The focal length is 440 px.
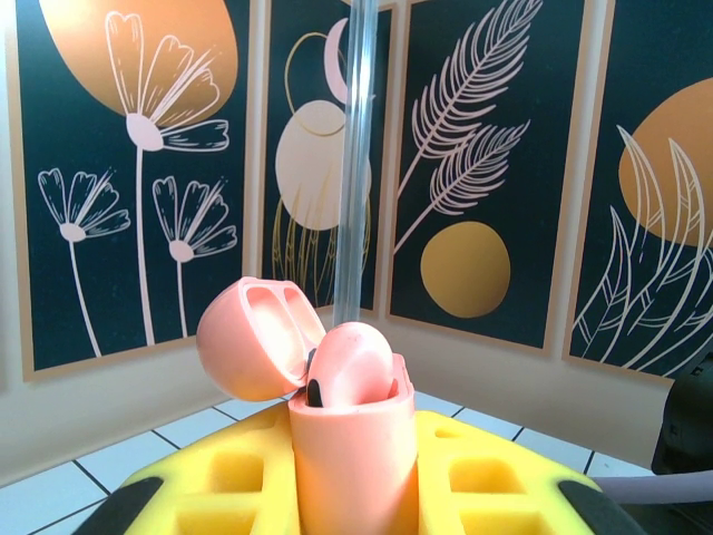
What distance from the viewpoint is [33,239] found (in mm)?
503

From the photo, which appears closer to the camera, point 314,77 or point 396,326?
point 314,77

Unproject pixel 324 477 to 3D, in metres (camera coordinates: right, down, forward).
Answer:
(-0.004, 0.031, 0.065)

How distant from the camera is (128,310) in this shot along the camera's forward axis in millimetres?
603

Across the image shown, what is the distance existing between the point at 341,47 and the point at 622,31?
0.486m

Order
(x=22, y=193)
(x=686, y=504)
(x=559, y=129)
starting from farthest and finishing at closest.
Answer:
(x=559, y=129)
(x=22, y=193)
(x=686, y=504)

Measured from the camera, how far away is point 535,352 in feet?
2.466

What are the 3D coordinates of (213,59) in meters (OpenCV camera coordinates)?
(-0.211, -0.314, 0.654)

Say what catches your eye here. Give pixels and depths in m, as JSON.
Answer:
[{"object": "pink charging case", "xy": [354, 447], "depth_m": 0.064}, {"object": "case lid", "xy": [251, 336], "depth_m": 0.070}]

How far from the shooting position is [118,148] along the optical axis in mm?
564

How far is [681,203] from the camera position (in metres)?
0.614

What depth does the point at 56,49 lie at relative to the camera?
49.5cm

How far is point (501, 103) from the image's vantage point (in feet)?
2.463

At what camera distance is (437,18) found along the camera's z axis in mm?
807

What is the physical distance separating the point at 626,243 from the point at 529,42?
358 mm

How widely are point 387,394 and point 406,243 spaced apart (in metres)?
0.825

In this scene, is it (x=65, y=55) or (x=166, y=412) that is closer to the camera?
(x=65, y=55)

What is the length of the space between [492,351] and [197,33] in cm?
70.1
